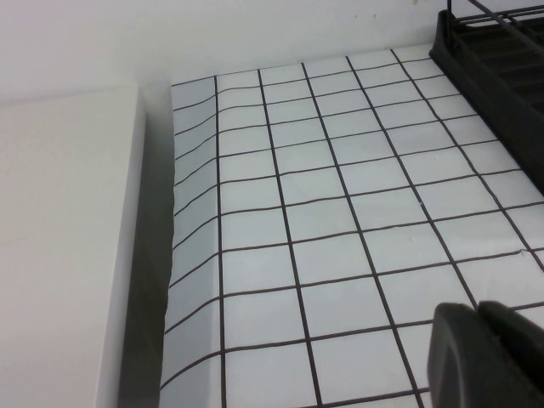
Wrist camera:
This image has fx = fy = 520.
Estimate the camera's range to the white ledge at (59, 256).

Approx. 37.6 cm.

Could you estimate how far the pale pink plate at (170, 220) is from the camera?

Pale pink plate not visible.

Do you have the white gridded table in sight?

Yes.

